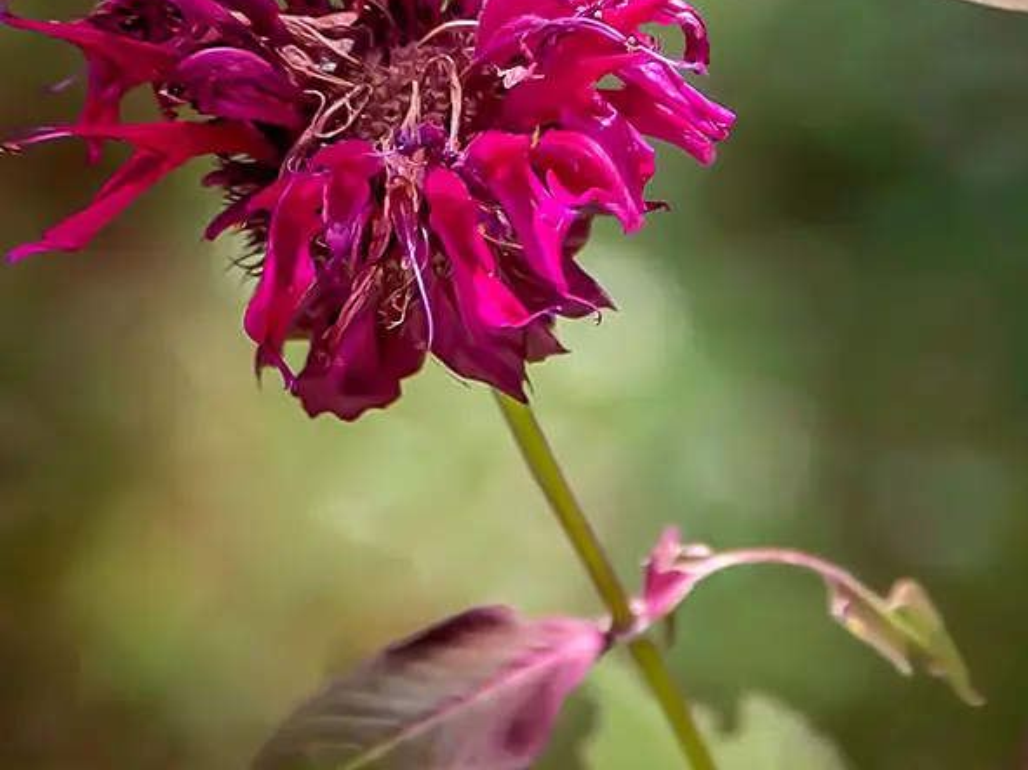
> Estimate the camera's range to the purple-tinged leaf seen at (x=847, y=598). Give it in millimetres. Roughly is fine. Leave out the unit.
288
